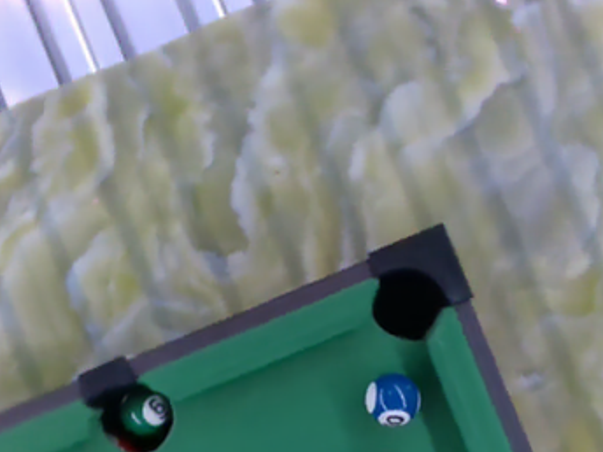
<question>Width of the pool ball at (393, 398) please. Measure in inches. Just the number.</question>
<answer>1.0</answer>
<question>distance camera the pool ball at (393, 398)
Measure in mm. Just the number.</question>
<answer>370</answer>
